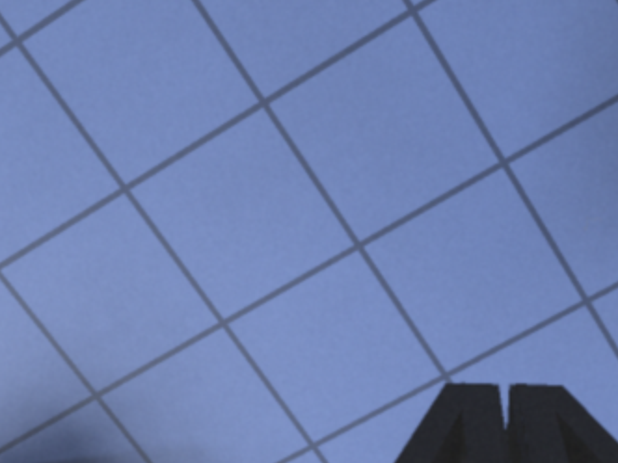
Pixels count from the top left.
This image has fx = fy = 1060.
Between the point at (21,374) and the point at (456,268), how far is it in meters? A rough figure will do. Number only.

0.06

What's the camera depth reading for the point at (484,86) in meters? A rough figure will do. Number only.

0.12

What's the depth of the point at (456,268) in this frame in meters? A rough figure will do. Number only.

0.13

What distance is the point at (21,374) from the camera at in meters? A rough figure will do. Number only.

0.15

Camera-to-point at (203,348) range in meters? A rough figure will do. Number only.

0.14

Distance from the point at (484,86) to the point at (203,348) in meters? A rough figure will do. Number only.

0.05

